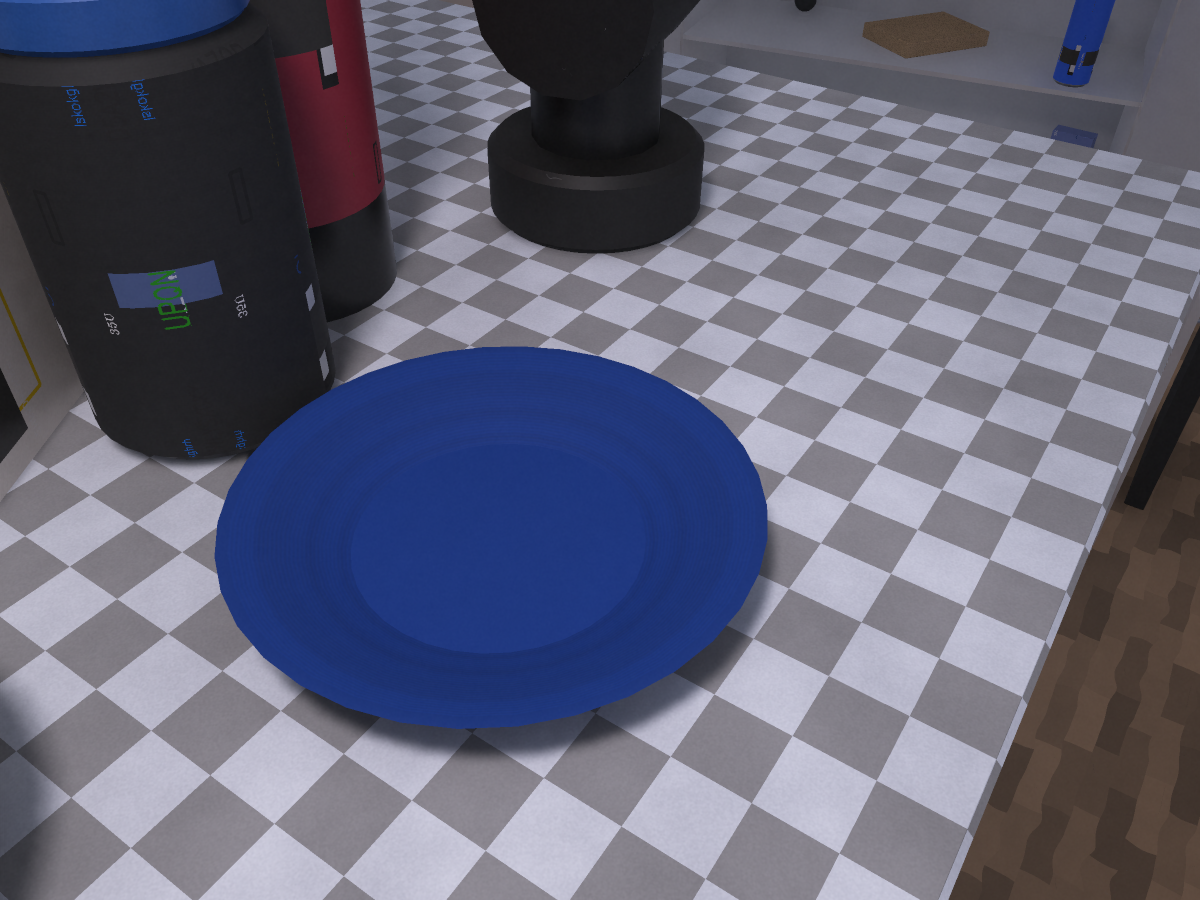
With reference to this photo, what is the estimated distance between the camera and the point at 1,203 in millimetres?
299

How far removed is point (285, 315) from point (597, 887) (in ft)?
0.619

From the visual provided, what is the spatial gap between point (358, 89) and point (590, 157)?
10.5cm

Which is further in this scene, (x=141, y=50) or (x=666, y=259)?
(x=666, y=259)

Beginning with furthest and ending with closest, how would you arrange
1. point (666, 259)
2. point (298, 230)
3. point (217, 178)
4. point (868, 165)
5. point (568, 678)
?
point (868, 165)
point (666, 259)
point (298, 230)
point (217, 178)
point (568, 678)

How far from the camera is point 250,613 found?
9.73 inches

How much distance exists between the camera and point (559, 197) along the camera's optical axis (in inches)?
16.12

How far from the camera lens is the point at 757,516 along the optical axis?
275mm

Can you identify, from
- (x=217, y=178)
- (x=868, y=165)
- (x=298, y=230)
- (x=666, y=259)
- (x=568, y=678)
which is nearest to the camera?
(x=568, y=678)

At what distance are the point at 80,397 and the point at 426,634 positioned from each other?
173 millimetres

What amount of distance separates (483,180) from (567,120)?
0.278 ft

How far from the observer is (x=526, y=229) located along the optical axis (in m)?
0.427

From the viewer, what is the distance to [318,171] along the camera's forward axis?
348mm

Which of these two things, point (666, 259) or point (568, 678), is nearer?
point (568, 678)

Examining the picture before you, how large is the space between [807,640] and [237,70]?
21.2 centimetres

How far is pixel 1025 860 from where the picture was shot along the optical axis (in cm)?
120.6

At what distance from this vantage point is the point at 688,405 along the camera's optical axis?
0.314 m

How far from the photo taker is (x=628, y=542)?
0.288 metres

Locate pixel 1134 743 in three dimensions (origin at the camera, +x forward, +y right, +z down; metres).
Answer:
(1.334, 0.718, 0.394)

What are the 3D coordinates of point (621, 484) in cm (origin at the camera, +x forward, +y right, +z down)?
(30.8, 0.7, 1.1)

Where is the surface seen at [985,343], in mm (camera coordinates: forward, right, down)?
(377, 146, -40)

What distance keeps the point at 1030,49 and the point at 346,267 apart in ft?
5.394
